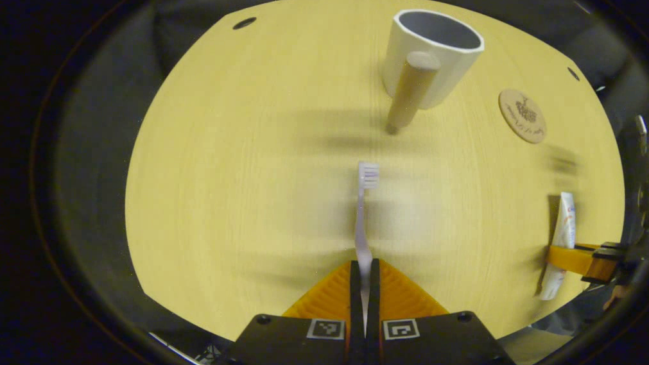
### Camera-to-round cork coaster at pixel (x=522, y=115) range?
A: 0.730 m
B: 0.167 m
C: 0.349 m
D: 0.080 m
B: 0.167 m

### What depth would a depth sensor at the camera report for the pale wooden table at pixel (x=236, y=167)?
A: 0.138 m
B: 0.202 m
B: 0.202 m

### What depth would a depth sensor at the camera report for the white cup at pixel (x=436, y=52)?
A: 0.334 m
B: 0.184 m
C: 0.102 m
C: 0.102 m

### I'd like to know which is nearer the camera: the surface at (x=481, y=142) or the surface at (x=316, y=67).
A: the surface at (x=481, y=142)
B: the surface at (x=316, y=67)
A: the surface at (x=481, y=142)

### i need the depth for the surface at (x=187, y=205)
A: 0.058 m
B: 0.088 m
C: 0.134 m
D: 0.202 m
D: 0.202 m

